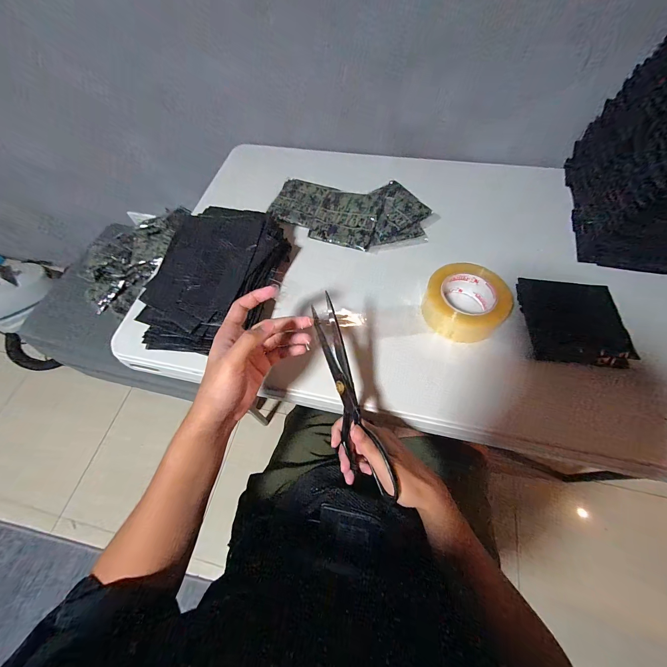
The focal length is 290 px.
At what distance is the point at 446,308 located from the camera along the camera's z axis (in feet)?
1.490

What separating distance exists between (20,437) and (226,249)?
1.541 m

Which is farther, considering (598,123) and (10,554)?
(10,554)

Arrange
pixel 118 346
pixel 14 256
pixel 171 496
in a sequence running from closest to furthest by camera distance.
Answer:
pixel 171 496 < pixel 118 346 < pixel 14 256

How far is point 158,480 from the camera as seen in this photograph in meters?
0.312

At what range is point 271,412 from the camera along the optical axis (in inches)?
44.89

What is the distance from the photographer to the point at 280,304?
507 millimetres

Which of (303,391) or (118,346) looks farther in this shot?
(118,346)

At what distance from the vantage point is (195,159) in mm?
993

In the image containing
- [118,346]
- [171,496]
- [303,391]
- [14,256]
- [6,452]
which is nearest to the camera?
[171,496]

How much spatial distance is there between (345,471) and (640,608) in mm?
1402

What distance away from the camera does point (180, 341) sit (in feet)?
1.393

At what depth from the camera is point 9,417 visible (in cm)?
126.5

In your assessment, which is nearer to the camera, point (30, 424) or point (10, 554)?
point (10, 554)

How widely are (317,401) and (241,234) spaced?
0.307 metres

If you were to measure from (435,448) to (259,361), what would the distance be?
40.2 cm

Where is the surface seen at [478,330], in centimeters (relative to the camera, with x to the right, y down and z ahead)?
(21.7, -0.5, 43.9)

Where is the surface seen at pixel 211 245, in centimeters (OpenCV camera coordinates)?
(-20.6, -14.9, 49.4)

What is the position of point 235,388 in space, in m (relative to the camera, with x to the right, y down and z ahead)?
(-0.100, 0.056, 0.299)

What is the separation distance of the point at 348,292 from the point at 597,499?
138.2 centimetres

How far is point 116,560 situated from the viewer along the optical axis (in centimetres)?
30.4

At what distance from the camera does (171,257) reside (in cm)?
48.8

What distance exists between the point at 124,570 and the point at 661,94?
3.065 feet
